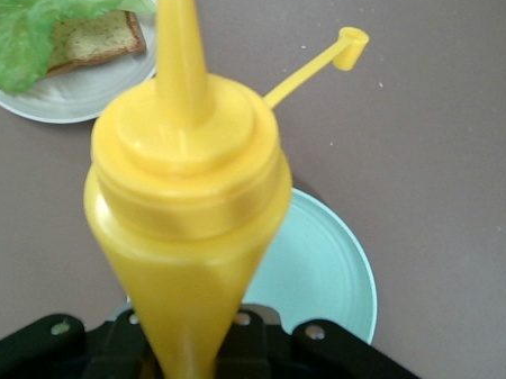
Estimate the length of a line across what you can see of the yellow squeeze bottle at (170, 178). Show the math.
Actual span ≈ 4.2 cm
Endpoints: (92, 146), (280, 224)
Span in the image = √((280 − 92)² + (224 − 146)²) = 204 px
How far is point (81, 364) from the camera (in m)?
0.092
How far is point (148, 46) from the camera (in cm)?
35.7
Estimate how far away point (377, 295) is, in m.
0.359
